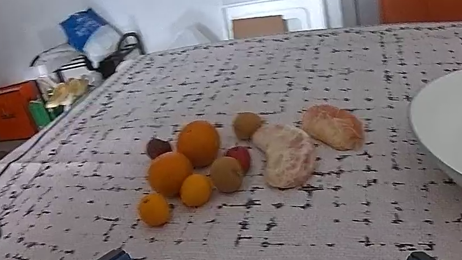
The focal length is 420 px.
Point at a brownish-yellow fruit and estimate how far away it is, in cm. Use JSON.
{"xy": [227, 173], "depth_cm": 33.1}
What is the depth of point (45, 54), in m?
1.943
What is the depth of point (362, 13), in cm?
176.5
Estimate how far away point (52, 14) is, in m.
2.054
